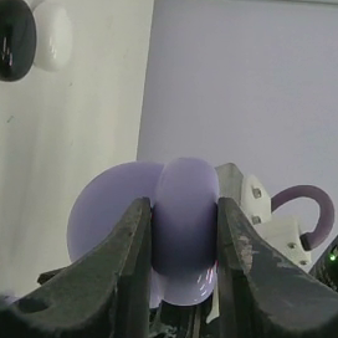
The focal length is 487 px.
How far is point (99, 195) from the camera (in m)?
0.171
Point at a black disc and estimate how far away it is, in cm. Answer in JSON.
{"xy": [5, 36], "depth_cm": 26.1}
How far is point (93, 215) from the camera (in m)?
0.170
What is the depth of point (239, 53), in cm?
89.9
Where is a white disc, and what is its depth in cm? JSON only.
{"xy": [53, 36], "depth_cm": 33.0}
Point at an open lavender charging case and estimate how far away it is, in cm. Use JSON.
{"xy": [159, 239], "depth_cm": 13.7}
